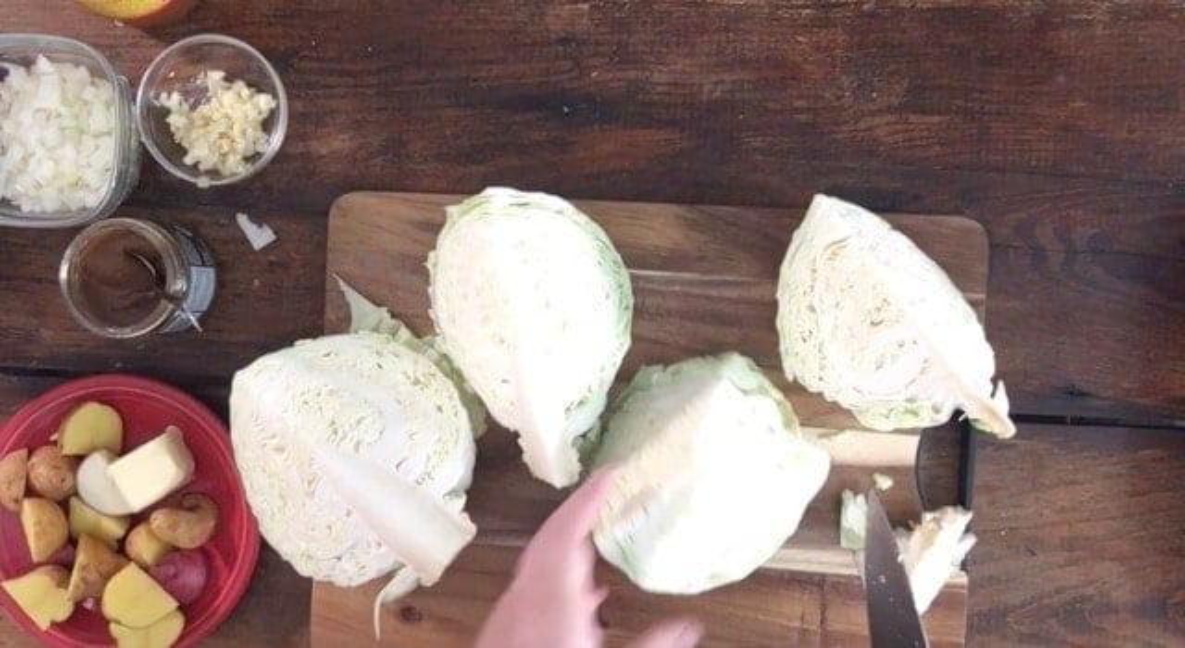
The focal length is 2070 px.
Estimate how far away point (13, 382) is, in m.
1.241
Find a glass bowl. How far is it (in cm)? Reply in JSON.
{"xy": [195, 93], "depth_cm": 120.9}
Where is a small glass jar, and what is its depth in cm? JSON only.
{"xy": [137, 278], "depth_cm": 121.1}
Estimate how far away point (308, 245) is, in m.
1.222
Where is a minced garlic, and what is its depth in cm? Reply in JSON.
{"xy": [219, 124], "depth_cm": 120.0}
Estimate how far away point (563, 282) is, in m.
1.099
